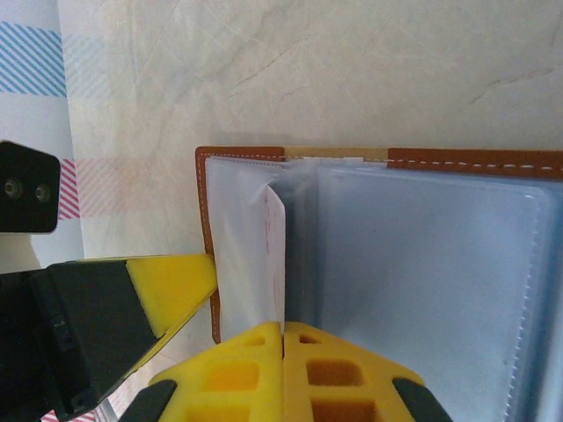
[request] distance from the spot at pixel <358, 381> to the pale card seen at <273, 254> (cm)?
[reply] 5.9
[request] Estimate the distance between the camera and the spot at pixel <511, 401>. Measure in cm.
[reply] 7.7
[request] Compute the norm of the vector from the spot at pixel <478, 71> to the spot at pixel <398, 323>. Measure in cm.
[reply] 6.6
